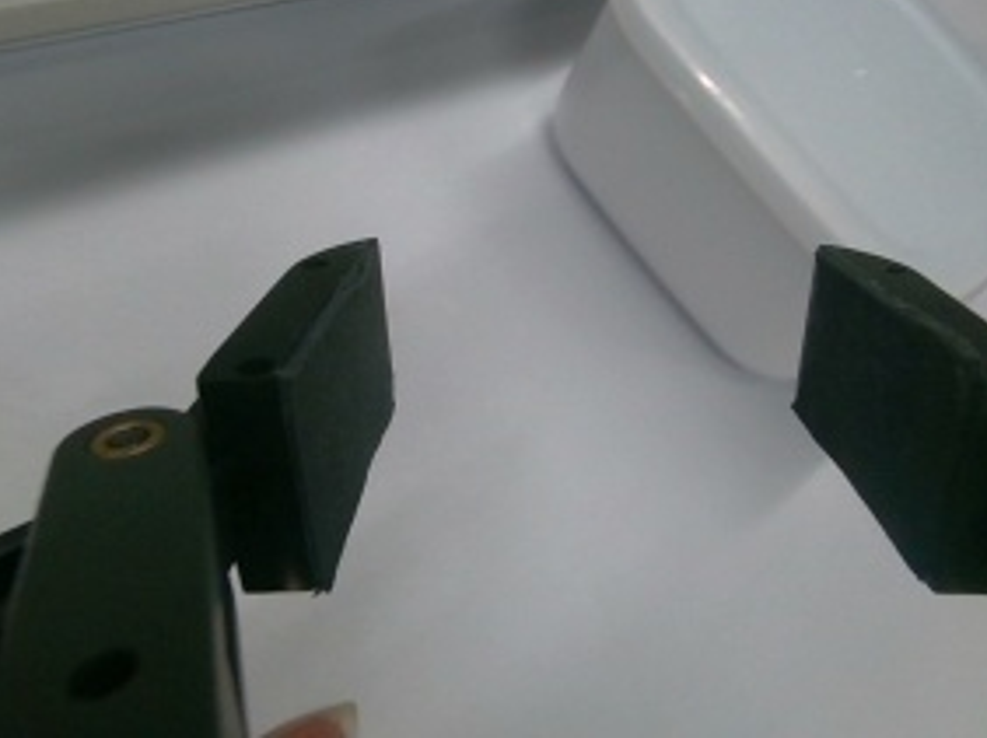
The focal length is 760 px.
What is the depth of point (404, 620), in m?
0.157
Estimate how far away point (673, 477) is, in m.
0.198
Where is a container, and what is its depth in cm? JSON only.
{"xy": [785, 120], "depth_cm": 18.8}
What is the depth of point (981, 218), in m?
0.195
